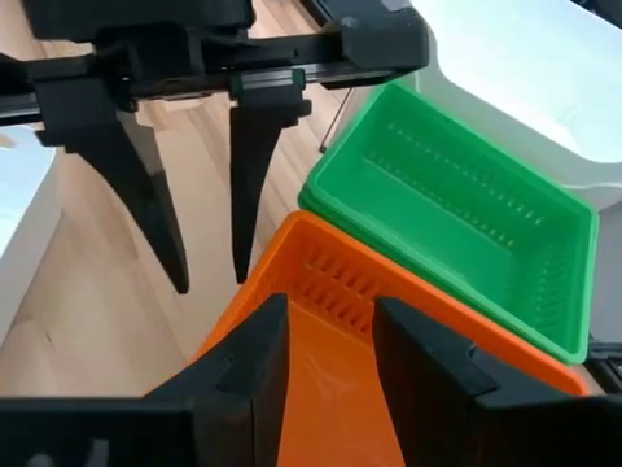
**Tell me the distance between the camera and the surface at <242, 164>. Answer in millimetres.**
163 millimetres.

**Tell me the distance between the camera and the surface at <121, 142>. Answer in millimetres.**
147 millimetres.

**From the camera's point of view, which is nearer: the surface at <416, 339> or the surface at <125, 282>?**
The surface at <416, 339>.

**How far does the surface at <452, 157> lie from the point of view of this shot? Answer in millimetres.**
271 millimetres.

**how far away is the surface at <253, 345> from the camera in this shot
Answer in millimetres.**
74 millimetres.

